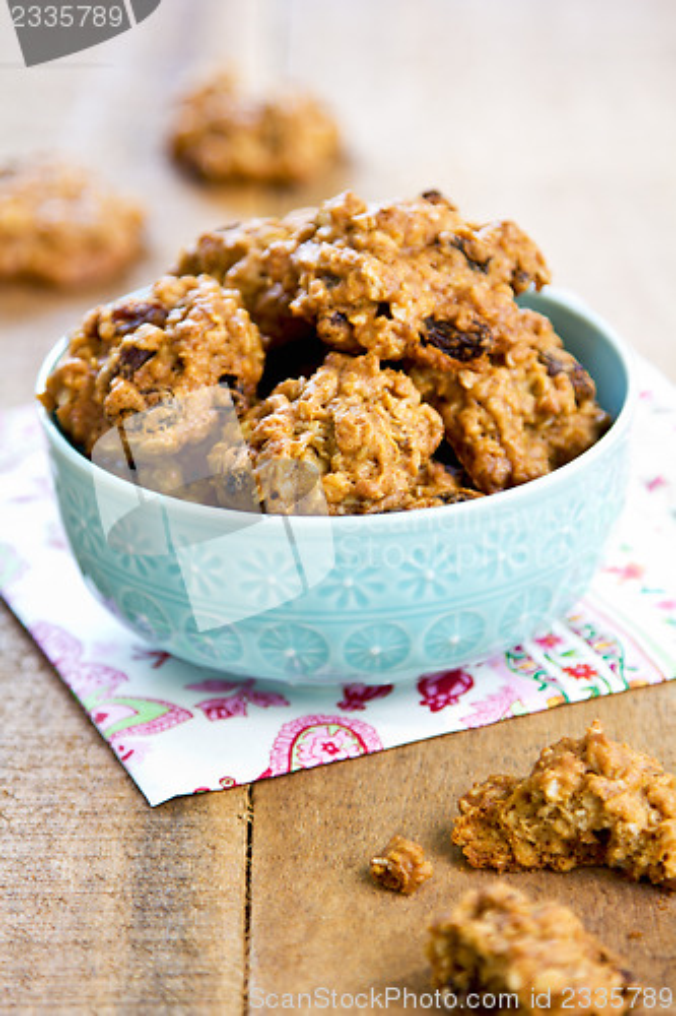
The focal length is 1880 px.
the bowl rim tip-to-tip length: 13.8 centimetres
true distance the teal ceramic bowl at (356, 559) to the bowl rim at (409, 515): 1.7 centimetres
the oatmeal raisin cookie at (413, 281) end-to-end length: 6.1 centimetres
